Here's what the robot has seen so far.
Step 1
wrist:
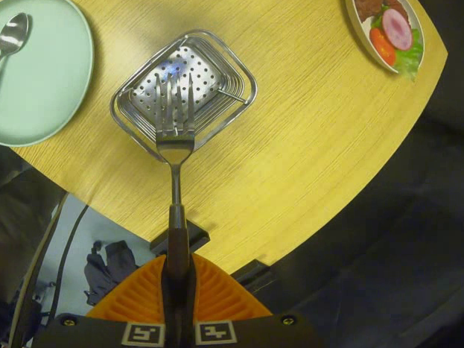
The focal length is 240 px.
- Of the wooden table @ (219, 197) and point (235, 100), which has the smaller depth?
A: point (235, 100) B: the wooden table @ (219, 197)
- A
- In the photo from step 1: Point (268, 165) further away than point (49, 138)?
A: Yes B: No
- A
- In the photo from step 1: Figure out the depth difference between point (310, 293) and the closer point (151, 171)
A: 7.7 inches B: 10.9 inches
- B
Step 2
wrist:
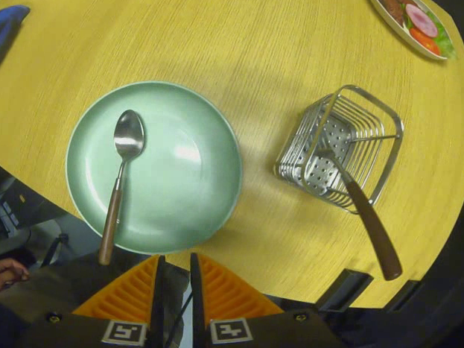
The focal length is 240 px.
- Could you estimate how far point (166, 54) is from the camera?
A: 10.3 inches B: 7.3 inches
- A
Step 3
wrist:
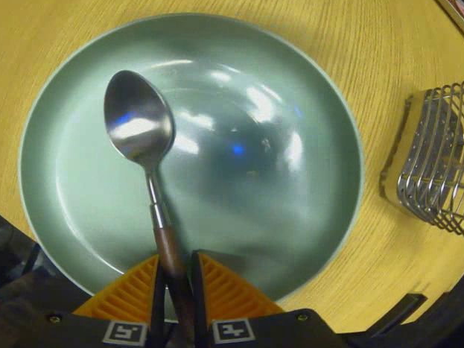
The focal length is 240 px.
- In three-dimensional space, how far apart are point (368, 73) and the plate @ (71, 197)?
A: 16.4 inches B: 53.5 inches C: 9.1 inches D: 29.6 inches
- C
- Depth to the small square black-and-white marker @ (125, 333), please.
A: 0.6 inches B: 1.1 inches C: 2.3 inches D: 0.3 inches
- C
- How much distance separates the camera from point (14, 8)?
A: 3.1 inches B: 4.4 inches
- B
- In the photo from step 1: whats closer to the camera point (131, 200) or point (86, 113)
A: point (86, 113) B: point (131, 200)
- A
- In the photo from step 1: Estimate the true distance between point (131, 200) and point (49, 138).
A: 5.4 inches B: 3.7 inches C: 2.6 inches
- A
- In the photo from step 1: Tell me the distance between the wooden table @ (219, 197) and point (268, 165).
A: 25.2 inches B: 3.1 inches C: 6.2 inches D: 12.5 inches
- B
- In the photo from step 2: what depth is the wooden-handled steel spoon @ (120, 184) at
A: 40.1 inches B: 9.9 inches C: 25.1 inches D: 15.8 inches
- B
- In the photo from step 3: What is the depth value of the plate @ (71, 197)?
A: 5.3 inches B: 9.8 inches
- A
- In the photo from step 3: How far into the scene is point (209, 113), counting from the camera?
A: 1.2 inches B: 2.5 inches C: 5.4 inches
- C
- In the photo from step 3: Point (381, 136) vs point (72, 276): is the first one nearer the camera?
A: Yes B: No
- B
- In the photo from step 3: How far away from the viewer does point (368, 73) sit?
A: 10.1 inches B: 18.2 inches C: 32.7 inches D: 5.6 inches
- D
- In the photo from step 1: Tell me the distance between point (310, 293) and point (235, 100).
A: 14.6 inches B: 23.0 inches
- B
